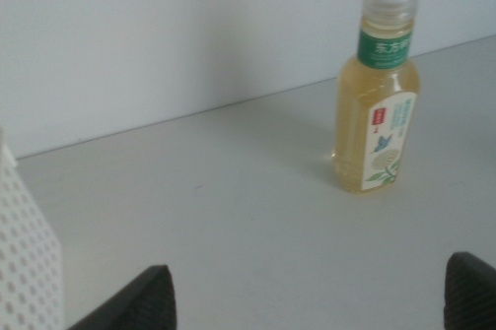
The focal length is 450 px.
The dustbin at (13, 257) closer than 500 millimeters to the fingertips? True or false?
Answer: true
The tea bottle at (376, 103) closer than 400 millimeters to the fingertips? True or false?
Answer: true
